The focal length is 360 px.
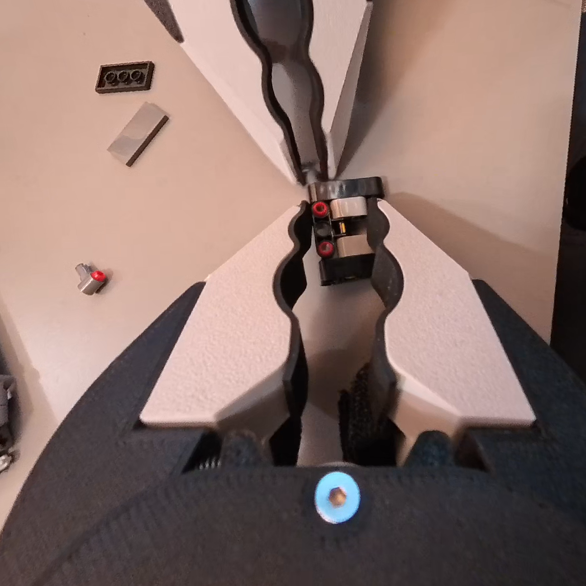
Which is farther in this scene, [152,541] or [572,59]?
[572,59]

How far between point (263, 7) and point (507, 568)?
0.23 metres

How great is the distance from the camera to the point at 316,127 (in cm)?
12.9

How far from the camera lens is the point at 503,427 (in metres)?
0.06

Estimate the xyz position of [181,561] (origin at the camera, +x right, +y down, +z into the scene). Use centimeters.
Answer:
(-1.2, 3.1, 5.1)

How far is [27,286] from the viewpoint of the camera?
20.1 centimetres

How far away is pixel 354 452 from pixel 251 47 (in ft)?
0.47

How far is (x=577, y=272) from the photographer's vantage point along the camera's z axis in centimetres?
16.5

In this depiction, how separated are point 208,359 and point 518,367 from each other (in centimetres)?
6.1

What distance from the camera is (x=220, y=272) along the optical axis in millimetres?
100

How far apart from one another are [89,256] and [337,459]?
148mm

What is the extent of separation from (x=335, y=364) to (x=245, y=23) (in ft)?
0.41

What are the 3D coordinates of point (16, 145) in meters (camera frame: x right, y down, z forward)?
(-0.152, -0.085, 0.217)

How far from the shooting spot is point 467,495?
0.05 m

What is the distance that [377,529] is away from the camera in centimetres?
5.0

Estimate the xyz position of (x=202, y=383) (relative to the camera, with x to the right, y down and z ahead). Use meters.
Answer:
(-0.016, 0.016, 0.074)

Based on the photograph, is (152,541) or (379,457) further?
(379,457)

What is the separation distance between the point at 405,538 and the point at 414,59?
0.563 ft

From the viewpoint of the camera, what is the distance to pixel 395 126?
0.15 m

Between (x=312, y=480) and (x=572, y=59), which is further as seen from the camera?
(x=572, y=59)

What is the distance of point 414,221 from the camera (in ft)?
0.46
